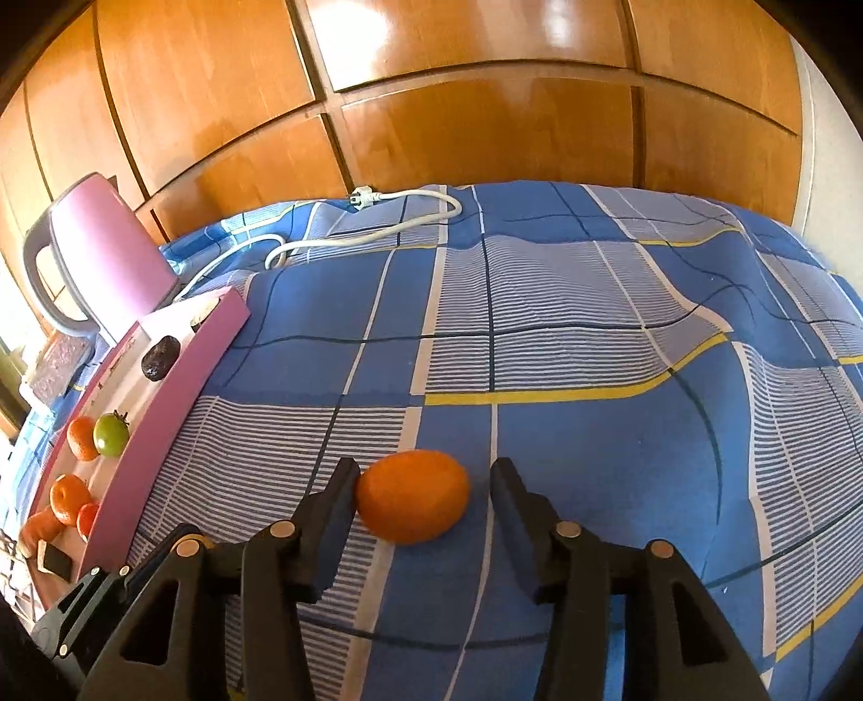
the orange near <411, 495> grasp width = 3.9 centimeters.
